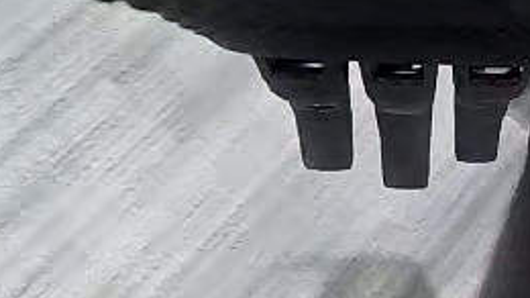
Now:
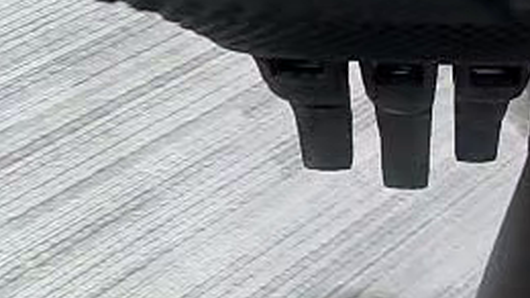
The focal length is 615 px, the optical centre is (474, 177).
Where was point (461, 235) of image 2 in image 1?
hidden
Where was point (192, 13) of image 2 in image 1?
on the gripper
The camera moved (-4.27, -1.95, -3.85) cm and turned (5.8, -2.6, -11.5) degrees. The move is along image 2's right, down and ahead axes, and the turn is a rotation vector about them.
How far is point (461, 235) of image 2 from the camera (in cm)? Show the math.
Match in image 1: hidden, so can't triangulate
Depth by eye: about 63.6 cm
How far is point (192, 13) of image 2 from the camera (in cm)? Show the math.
Match in image 1: it moves with the camera, so can't triangulate
Depth by eye: about 6.9 cm
